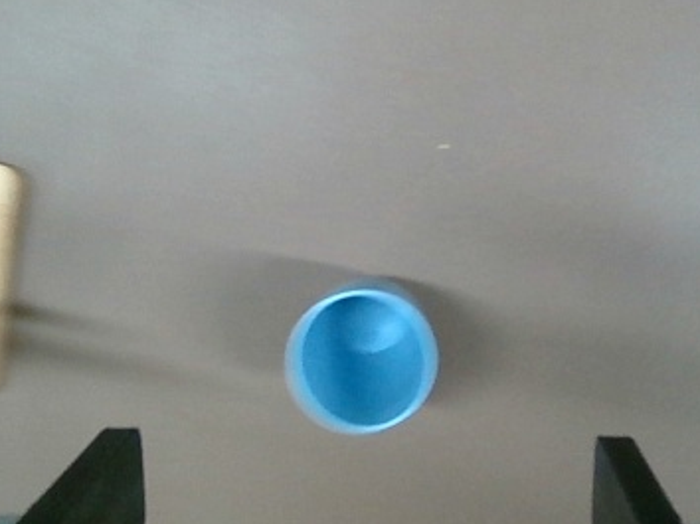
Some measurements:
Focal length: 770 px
> The gripper tips — how far from the light-blue cup?
[A] 8.8 inches [B] 34.0 inches [C] 21.6 inches [D] 13.8 inches
[D] 13.8 inches
